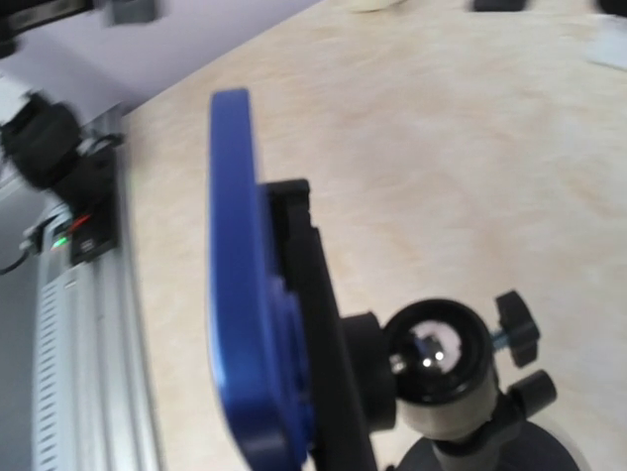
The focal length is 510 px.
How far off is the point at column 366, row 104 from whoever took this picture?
Around 50.9 cm.

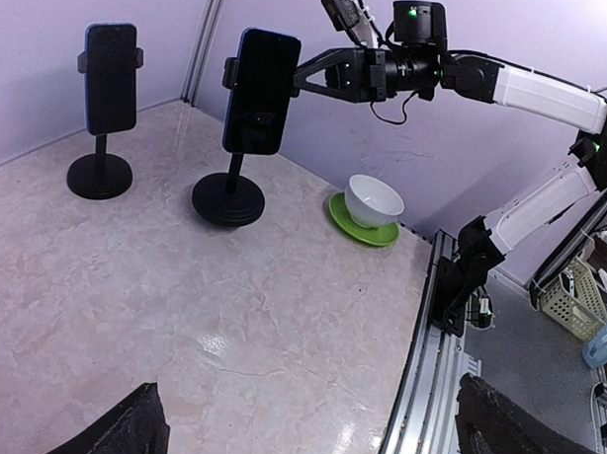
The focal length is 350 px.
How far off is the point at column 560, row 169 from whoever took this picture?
Around 42.0 cm.

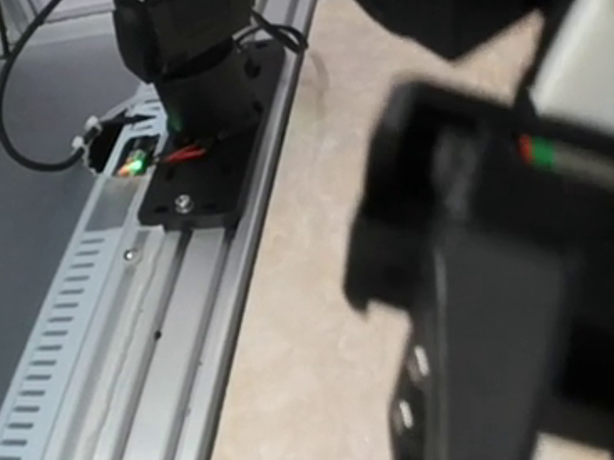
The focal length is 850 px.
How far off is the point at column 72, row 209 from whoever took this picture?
Around 58.1 cm.

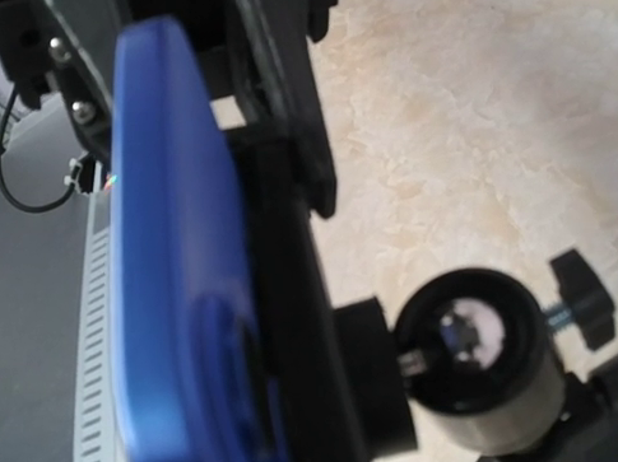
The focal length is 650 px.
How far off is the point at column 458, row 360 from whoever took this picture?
Around 10.9 cm.

